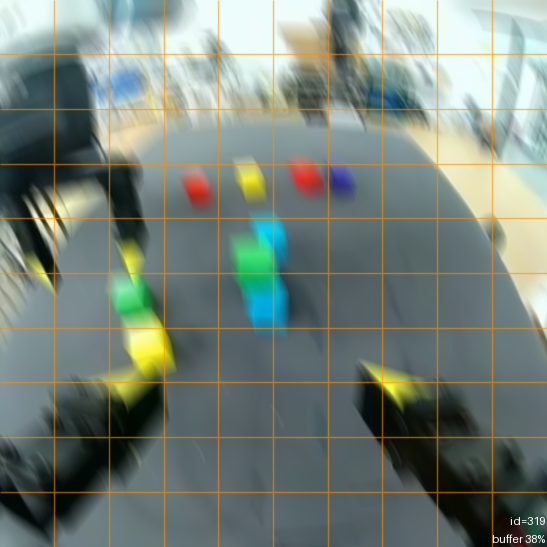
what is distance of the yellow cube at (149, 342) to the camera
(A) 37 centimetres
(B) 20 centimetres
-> (B)
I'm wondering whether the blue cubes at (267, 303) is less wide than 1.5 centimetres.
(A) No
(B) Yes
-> (A)
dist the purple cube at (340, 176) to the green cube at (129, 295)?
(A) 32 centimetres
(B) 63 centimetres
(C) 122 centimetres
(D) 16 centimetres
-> (A)
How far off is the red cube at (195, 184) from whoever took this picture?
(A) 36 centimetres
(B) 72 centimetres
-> (A)
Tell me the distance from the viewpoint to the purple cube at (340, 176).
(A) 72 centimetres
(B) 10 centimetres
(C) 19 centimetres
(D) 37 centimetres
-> (D)
